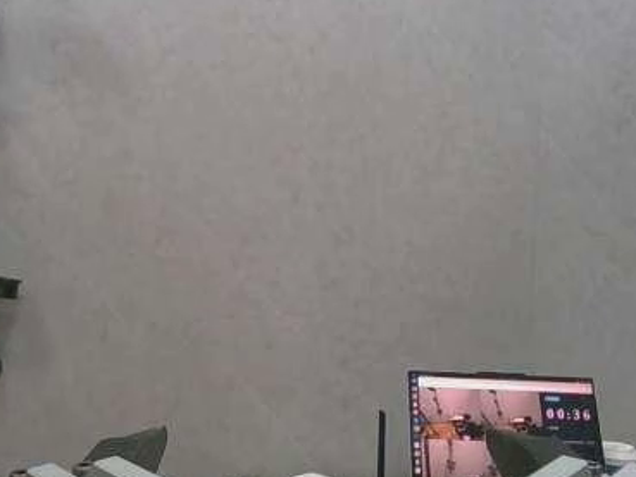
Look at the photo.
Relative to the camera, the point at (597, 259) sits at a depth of 1.43 meters.
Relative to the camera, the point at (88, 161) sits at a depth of 1.38 meters.
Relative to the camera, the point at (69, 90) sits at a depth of 1.40 meters.
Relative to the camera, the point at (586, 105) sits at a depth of 1.46 meters.
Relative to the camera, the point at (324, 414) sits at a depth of 1.36 meters.
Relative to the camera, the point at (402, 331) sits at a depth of 1.39 meters.
